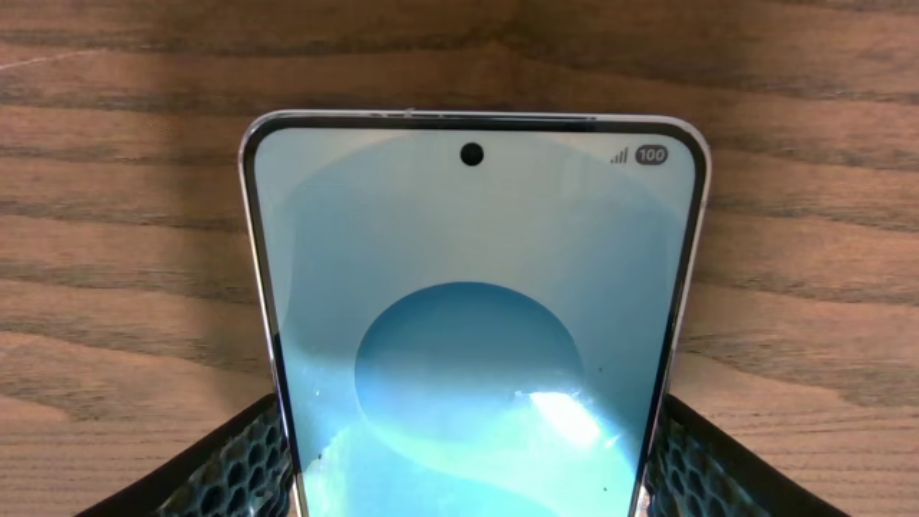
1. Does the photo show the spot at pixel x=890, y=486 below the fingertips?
yes
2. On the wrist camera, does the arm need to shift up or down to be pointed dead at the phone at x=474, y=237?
up
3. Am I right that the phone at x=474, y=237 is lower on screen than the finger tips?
no
